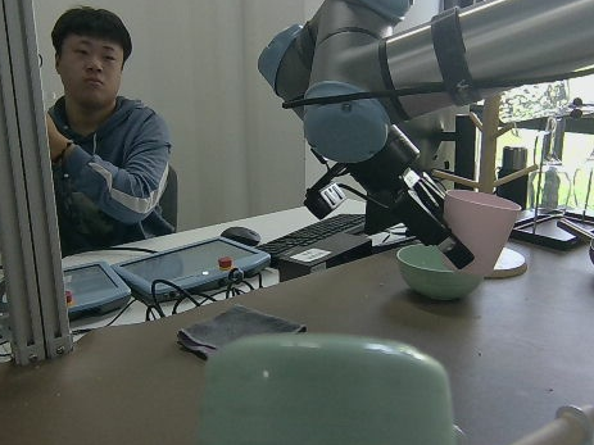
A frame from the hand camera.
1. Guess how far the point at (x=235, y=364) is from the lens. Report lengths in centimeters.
It's roughly 10.0 cm from the lens.
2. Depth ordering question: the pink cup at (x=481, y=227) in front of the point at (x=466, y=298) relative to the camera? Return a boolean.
True
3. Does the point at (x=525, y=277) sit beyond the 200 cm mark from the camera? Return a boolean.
False
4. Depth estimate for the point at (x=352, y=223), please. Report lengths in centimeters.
Looks like 158.6 cm.
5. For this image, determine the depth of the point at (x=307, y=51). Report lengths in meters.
Roughly 0.674 m.
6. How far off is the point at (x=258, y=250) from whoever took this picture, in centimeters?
It's roughly 136.2 cm from the lens.
